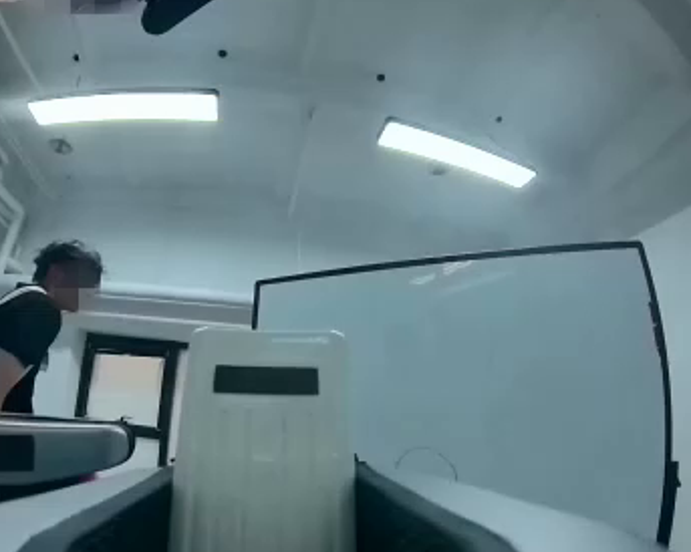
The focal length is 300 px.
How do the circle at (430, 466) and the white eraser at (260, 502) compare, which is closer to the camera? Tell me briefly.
The white eraser is nearer the lens.
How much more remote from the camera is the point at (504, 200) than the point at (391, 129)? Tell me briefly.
1.16m behind.
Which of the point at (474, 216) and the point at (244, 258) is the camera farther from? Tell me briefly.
the point at (474, 216)
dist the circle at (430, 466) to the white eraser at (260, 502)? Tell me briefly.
Looks like 0.78m.
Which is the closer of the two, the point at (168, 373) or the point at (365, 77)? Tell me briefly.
Closer: the point at (365, 77)
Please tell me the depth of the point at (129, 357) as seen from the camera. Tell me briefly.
It's about 2.30m away.
